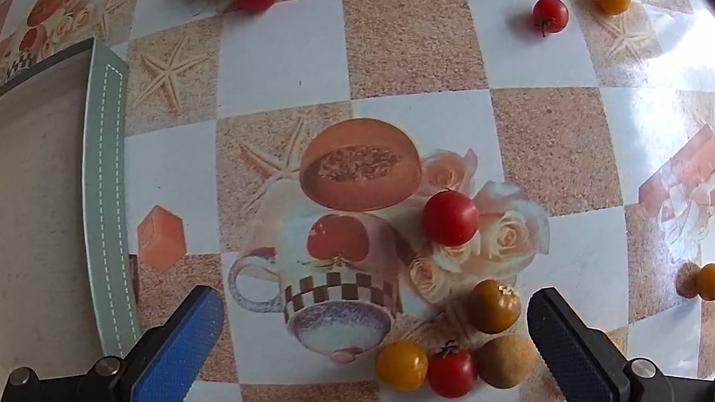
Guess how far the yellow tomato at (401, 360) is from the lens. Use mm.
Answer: It's 132 millimetres away.
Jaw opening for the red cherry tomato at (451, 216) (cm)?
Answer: Maybe 2.2 centimetres.
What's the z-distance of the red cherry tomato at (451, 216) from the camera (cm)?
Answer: It's roughly 13.8 centimetres from the lens.
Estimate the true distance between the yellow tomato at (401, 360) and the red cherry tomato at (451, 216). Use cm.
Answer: Around 6.1 centimetres.
